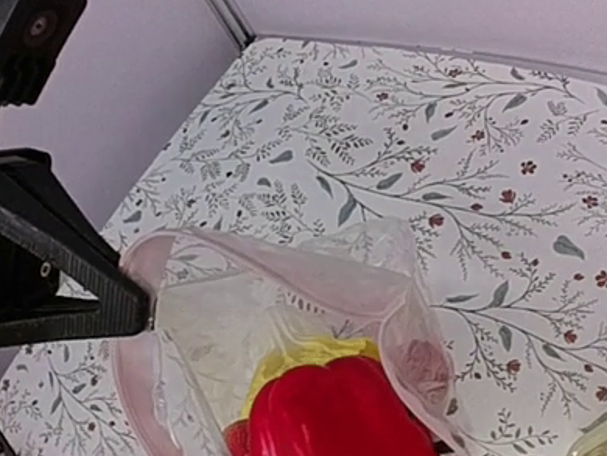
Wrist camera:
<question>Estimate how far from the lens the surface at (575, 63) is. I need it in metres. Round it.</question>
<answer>0.54</answer>
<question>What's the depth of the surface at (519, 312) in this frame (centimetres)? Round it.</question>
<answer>42</answer>
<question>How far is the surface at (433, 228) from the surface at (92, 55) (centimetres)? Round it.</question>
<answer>52</answer>
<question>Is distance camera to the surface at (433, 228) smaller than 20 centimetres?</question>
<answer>no</answer>
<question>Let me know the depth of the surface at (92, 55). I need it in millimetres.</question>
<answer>687</answer>
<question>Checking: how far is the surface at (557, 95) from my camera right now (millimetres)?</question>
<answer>523</answer>
